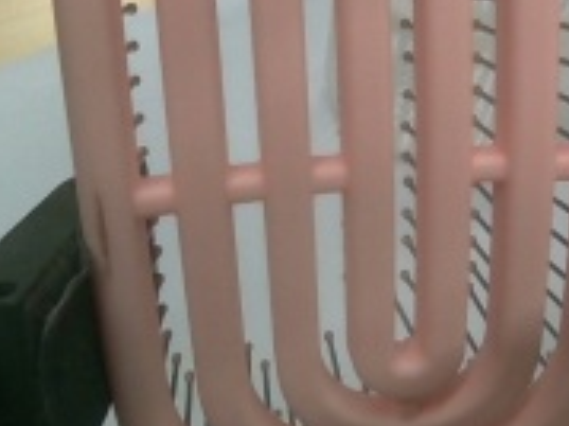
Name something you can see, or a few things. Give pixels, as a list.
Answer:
- pink hairbrush (398, 144)

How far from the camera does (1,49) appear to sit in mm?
389

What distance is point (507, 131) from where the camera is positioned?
71mm

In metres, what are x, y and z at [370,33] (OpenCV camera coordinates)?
(0.008, -0.017, 0.065)

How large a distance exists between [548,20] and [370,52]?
0.019m

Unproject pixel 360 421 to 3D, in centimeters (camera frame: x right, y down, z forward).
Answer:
(0.9, 2.4, 8.3)

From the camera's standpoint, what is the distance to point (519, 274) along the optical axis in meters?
0.075

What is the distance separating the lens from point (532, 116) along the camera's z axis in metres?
0.069

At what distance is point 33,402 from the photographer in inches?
2.62

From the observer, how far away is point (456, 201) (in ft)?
0.238

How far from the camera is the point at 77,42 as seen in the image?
0.066 m

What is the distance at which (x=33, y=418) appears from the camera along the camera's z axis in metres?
0.067
